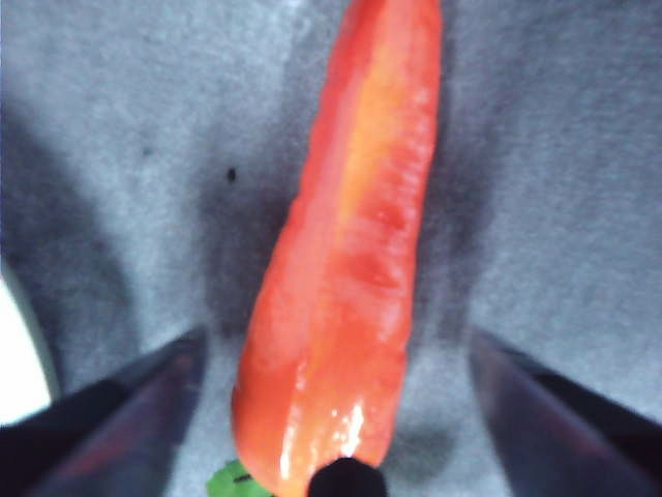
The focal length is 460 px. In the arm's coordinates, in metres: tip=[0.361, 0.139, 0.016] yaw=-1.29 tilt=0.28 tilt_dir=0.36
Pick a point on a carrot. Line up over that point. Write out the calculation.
Carrot: pixel (347, 250)
Spot straight below the gripper: (338, 337)
Offset right in the picture ≈ 0.002 m
Offset up in the picture ≈ 0.028 m
Picture right, in the arm's axes = (cos(yaw), sin(yaw)) = (cos(-1.29), sin(-1.29)) = (0.277, -0.961)
Picture up, in the arm's axes = (-sin(yaw), cos(yaw)) = (0.961, 0.277)
Move = offset right × picture right + offset up × picture up = 0.002 × (0.277, -0.961) + 0.028 × (0.961, 0.277) = (0.027, 0.006) m
New position = tip + move = (0.361, 0.139) + (0.027, 0.006) = (0.388, 0.145) m
Length of the move = √(0.027² + 0.006²) = 0.028 m
Already lined up (within 0.02 m)? 0.028 ≥ 0.02, so no
